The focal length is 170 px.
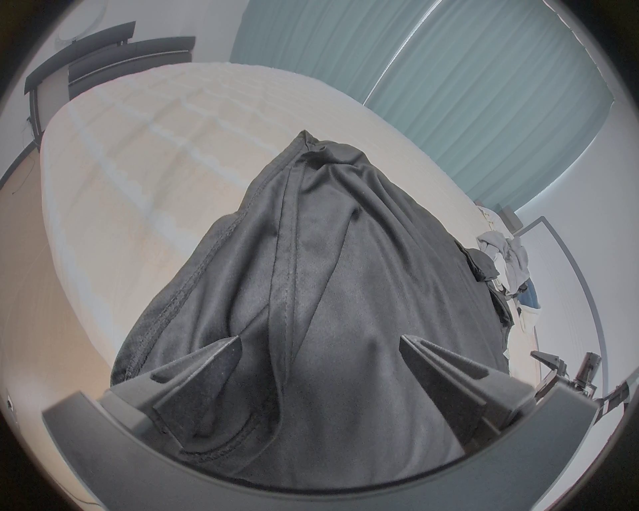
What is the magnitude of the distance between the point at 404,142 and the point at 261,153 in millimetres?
870

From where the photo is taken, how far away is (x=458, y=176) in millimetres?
1178

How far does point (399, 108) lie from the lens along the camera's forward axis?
3.420 feet

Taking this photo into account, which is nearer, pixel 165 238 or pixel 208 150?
pixel 165 238

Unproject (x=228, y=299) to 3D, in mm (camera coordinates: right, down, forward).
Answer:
(-52, 25, 92)

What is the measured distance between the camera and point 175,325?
76 millimetres

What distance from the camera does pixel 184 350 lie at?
0.234 ft

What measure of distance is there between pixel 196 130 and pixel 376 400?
31.9cm

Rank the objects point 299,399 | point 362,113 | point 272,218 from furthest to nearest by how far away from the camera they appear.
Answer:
1. point 362,113
2. point 272,218
3. point 299,399

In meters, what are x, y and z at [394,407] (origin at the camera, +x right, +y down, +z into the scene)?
(0.056, 0.113, 0.095)

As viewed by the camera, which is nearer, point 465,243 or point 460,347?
point 460,347

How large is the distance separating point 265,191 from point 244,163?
51 millimetres

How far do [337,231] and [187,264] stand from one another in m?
0.116

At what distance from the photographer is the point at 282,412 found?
73 millimetres

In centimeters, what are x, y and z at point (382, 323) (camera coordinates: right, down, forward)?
(5.0, 5.4, 12.6)

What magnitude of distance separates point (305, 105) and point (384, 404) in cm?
53.8

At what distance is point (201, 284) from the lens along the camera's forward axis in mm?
91

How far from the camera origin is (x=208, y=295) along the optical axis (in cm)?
8.9

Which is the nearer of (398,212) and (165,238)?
(165,238)

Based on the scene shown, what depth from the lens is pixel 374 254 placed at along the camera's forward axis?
0.517 feet

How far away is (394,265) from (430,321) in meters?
0.071

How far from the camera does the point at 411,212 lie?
0.239m

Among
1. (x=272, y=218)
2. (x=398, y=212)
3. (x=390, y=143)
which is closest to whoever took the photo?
(x=272, y=218)
